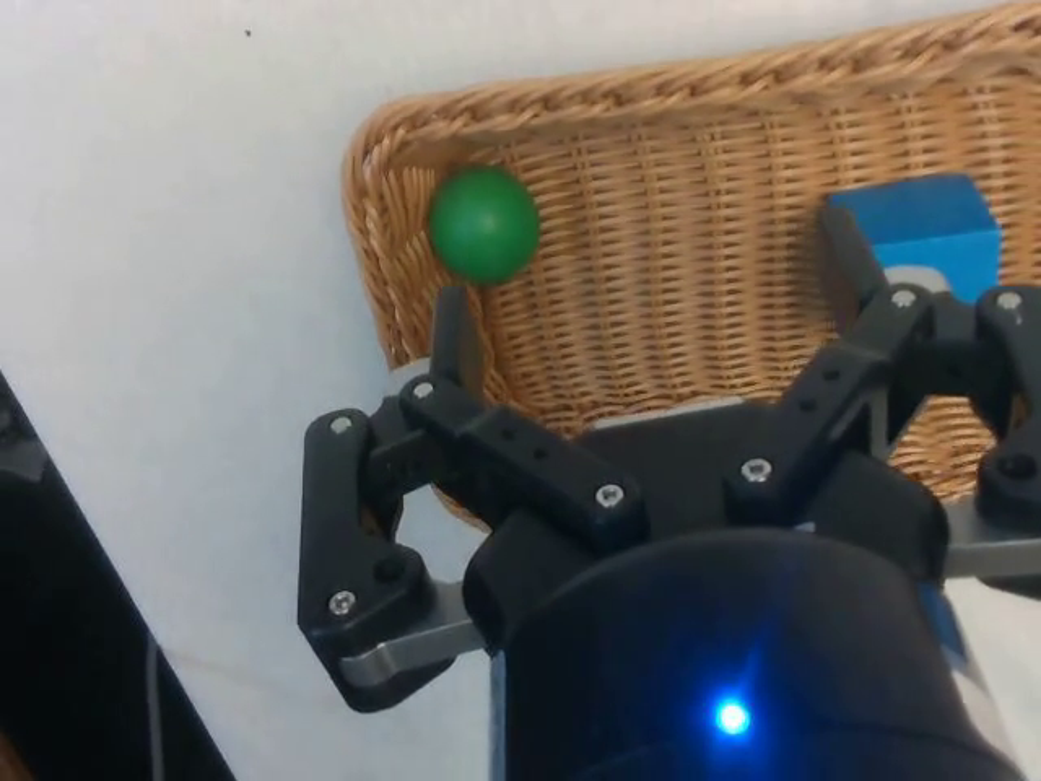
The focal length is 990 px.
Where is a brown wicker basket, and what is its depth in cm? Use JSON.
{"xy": [683, 213], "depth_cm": 39.7}
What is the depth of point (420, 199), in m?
0.38
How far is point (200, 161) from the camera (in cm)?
41.9
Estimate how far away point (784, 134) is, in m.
0.38
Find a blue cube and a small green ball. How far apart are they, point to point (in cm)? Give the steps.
Blue cube: pixel (911, 236), depth ≈ 34.3 cm
Small green ball: pixel (483, 225), depth ≈ 37.7 cm
Gap in the image plane ≈ 14.9 cm
Depth gap = 37.7 − 34.3 = 3.4 cm
Distance = √(gap in the image plane² + depth gap²) = √(14.9² + 3.4²) = 15.3 cm
